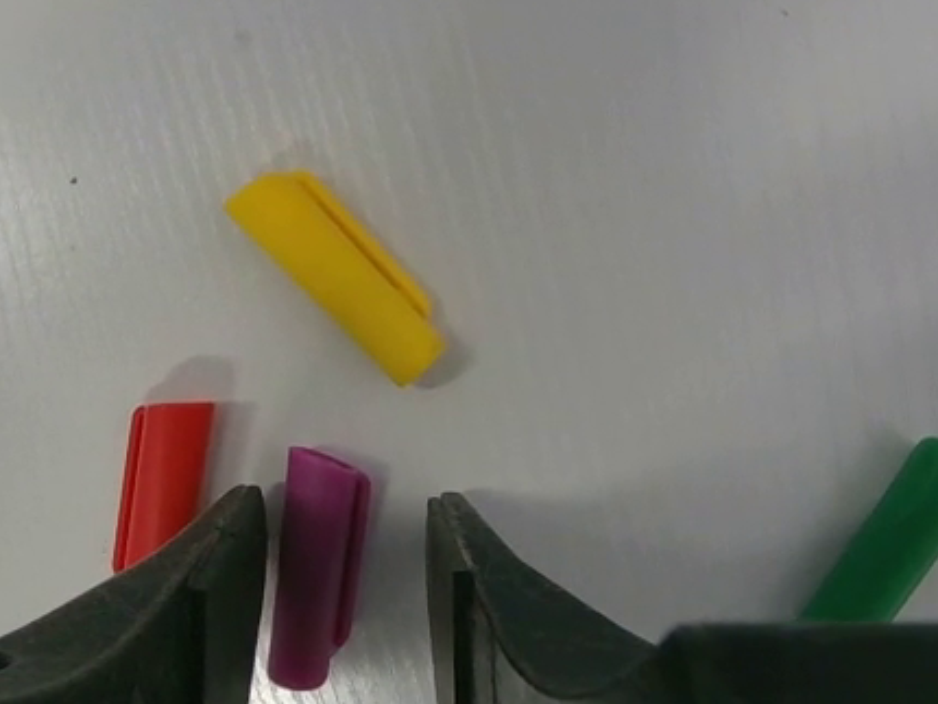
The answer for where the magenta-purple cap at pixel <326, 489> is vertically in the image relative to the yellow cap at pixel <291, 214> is down.
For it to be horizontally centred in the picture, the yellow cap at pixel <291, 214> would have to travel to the right.
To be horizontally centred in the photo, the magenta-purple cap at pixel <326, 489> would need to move right.
